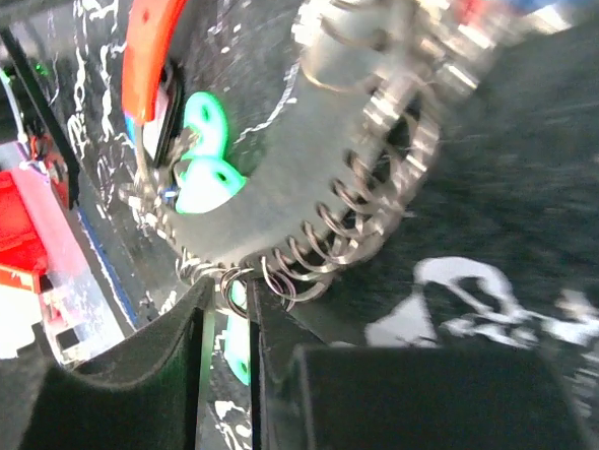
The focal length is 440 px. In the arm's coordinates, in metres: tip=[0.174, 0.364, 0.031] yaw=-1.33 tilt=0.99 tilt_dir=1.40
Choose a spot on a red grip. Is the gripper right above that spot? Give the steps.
Red grip: at (153, 50)
Spot straight below the gripper: (262, 270)
Gap right in the image ≈ -0.038 m
Gap up in the image ≈ 0.070 m
Image right, in the arm's axes = (cos(yaw), sin(yaw)) = (cos(-1.33), sin(-1.33)) = (0.238, -0.971)
Image up, in the arm's axes = (-sin(yaw), cos(yaw)) = (0.971, 0.238)
Move = gap right × image right + gap up × image up = -0.038 × (0.238, -0.971) + 0.070 × (0.971, 0.238) = (0.059, 0.054) m
Goal = tip + move = (0.174, 0.364) + (0.059, 0.054) = (0.233, 0.418) m
Length of the move = √(0.059² + 0.054²) = 0.080 m
Lined up (within 0.02 m)? 0.080 ≥ 0.02, so no
